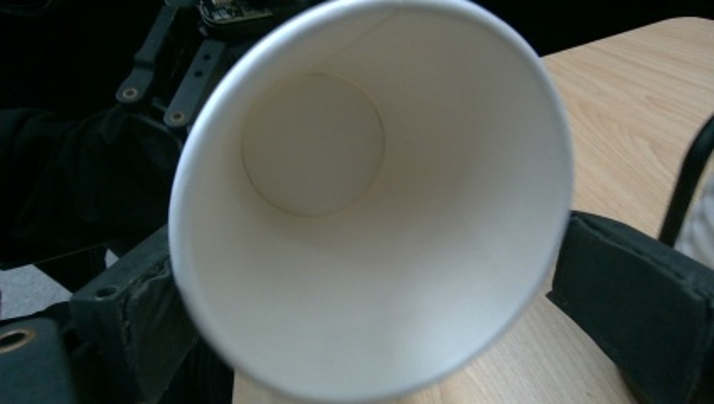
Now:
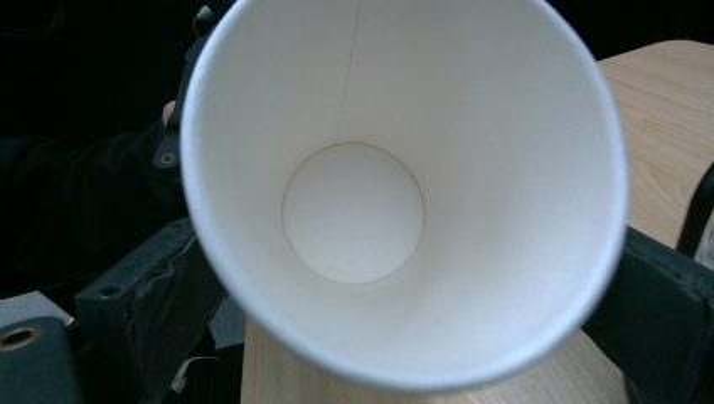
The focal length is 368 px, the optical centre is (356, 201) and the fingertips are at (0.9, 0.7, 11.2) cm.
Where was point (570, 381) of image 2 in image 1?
[558, 347]
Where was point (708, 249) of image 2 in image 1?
[700, 211]
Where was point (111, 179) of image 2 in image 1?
[109, 147]
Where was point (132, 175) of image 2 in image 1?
[129, 145]
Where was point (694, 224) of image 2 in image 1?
[685, 185]
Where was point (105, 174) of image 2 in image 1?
[102, 142]
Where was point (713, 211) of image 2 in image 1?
[706, 165]
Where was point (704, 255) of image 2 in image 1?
[695, 217]
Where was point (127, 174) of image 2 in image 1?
[124, 143]
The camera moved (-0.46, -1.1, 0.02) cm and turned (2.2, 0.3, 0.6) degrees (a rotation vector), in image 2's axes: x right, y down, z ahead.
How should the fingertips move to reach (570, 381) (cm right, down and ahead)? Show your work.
Same point in image 1: (558, 347)
Lens distortion: small
With the camera's turn undone = (558, 347) rotated by (-2.2, -0.3, -0.6) degrees = (560, 361)
Shift in y = 361 - 381 = -20 px
Pixels from centre = 361 - 201 = 160 px
Depth = (focal length * move down - pixels from centre * move ahead) / shift = (368 * (-1.1) - 160 * 0.02) / (-20) = (-404.8 - 3.2) / (-20) = -408 / (-20) = 20.4 cm
Right of the camera ~ 12.0 cm
Down from the camera ~ 10.1 cm
From the fingertips = (right, down, depth) - fingertips = (12.0, 10.1, 20.4) - (0.9, 0.7, 11.2) = (11.1, 9.4, 9.2) cm
If I closed now, would that point be between the fingertips? no
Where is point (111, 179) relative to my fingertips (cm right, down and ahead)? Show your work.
Same point in image 1: (109, 147)
Lens distortion: small
With the camera's turn undone = (109, 147) rotated by (-2.2, -0.3, -0.6) degrees = (107, 164)
Shift in y = 164 - 179 = -15 px
Pixels from centre = 164 - 201 = -37 px
Depth = (focal length * move down - pixels from centre * move ahead) / shift = (368 * (-1.1) - (-37) * 0.02) / (-15) = (-404.8 - (-0.74)) / (-15) = -404.06 / (-15) = 26.9 cm
Right of the camera ~ -18.1 cm
Down from the camera ~ -1.7 cm
From the fingertips = (right, down, depth) - fingertips = (-18.1, -1.7, 26.9) - (0.9, 0.7, 11.2) = (-19.0, -2.4, 15.7) cm
If I closed now, would that point be between the fingertips? no
